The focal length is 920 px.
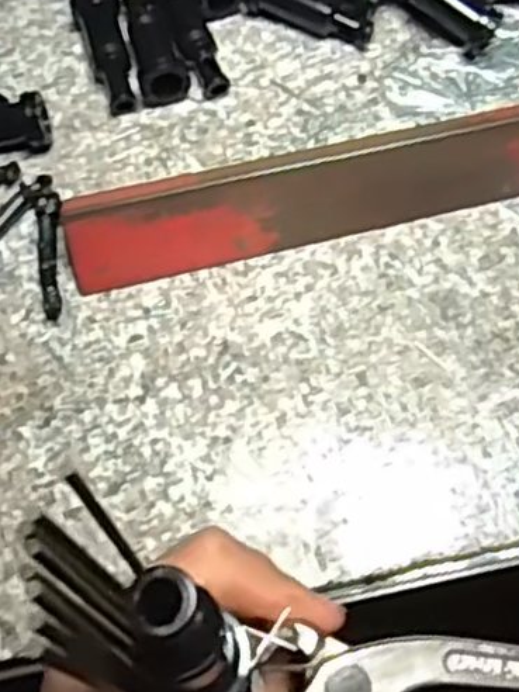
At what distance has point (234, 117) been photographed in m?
0.43

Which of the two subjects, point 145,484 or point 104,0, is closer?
point 145,484

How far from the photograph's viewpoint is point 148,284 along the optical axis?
1.307 feet

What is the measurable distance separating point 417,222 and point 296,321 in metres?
0.07

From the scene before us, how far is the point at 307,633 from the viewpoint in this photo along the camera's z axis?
9.64 inches

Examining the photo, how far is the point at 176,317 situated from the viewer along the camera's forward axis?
0.39 m

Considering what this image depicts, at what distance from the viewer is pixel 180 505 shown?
0.36 metres

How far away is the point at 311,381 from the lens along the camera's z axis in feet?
1.23

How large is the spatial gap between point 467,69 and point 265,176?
0.437 ft

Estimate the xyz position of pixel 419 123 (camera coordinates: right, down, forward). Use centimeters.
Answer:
(7.8, -10.8, 43.3)

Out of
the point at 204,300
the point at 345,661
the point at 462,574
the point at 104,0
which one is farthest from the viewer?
the point at 104,0

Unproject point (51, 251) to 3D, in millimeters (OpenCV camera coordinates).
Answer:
(-89, -42, 401)

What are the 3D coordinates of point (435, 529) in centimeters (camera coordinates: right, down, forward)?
(6.6, 6.8, 34.8)

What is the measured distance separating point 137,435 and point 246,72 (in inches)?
7.52

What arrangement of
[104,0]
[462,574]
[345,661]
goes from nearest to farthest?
[345,661] < [462,574] < [104,0]

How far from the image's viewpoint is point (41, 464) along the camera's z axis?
36.6cm

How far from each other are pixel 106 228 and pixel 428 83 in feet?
0.58

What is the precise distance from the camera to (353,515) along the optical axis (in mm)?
352

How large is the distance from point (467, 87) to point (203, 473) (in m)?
0.23

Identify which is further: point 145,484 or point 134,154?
point 134,154

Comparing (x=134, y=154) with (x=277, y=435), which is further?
(x=134, y=154)

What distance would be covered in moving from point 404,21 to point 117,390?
0.24 meters

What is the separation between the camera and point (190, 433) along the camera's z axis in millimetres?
368
